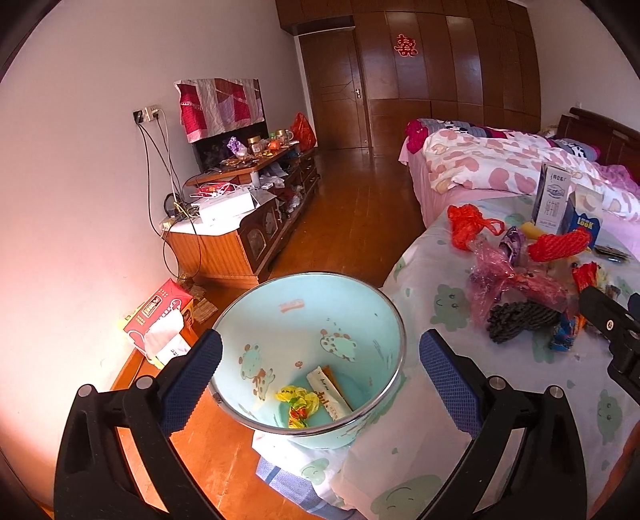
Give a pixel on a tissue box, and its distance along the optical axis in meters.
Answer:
[160, 324], 0.784 meters

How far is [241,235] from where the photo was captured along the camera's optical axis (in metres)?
1.06

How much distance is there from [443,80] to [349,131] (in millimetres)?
1729

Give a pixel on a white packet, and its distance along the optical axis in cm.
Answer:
(328, 394), 39.0 cm

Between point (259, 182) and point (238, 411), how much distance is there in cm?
121.6

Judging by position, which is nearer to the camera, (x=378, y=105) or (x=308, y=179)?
(x=308, y=179)

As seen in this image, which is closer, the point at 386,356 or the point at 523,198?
the point at 386,356

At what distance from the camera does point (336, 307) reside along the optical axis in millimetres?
361

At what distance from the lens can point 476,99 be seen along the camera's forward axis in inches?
88.41

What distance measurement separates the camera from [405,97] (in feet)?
8.52

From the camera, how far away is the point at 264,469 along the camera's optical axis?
31.0 cm

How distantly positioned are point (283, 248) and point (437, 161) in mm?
1023

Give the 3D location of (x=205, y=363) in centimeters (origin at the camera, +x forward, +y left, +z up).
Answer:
(8.8, 4.7, -4.1)

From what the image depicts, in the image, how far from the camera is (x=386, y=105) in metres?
2.76

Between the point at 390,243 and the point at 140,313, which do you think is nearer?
the point at 140,313

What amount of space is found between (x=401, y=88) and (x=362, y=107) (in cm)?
82.7

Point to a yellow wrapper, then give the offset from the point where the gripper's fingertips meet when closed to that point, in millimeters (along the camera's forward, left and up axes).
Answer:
(298, 404), offset (238, 37, -205)

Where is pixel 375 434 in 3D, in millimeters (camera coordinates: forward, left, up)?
(201, -56, -173)

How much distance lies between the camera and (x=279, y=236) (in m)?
1.44

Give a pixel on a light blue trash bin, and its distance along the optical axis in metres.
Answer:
(360, 316), 0.338 metres

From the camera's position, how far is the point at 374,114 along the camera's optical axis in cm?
290.3

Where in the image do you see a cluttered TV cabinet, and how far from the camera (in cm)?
(248,224), 112.5 cm
